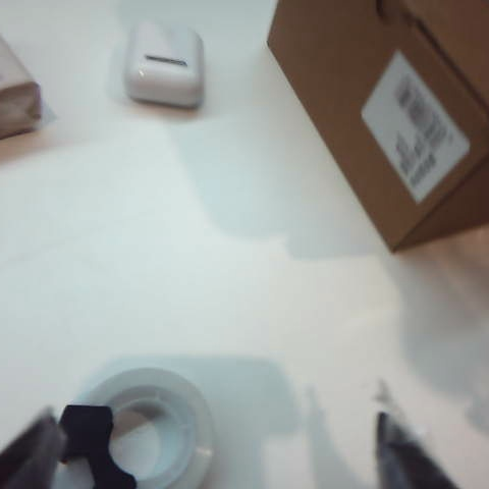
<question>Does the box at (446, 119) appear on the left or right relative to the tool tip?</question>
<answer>Right</answer>
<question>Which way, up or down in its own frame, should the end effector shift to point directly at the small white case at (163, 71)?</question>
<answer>Up</answer>
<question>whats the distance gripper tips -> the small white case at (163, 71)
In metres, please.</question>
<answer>0.193 metres</answer>
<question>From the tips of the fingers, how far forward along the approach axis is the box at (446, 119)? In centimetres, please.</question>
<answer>12.5 centimetres</answer>
